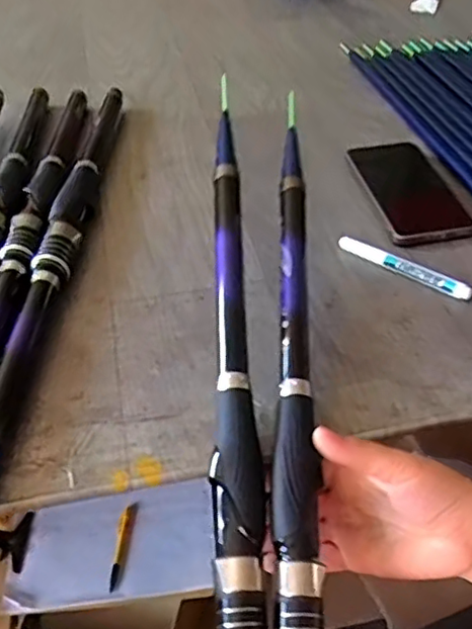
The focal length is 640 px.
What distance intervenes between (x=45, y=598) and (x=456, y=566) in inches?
26.99

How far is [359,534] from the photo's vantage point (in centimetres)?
37.3

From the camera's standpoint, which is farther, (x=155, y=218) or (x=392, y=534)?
(x=155, y=218)

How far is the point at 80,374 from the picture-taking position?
1.481 feet

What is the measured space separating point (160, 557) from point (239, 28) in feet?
2.48

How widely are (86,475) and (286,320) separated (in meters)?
0.16

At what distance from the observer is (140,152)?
0.72 m

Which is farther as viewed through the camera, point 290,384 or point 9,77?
point 9,77

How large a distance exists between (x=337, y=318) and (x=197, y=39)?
2.085 ft

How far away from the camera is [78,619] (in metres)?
0.83

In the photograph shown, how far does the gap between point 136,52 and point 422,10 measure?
466 millimetres

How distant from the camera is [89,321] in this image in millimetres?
500

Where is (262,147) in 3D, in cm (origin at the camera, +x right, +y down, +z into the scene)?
(2.9, -16.3, 68.0)

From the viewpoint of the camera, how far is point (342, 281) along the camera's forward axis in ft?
1.71

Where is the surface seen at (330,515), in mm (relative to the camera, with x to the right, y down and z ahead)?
(59, 126, 381)

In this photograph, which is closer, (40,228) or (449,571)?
(449,571)

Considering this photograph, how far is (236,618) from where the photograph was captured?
0.31m

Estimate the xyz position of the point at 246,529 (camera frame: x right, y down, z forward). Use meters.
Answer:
(0.006, 0.119, 0.339)

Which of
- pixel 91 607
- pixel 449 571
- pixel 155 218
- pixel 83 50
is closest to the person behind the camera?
pixel 449 571

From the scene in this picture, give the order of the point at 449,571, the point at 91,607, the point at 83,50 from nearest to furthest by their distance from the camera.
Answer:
1. the point at 449,571
2. the point at 91,607
3. the point at 83,50

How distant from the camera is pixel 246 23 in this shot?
1011mm

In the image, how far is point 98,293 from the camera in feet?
1.73

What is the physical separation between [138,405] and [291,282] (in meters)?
0.13
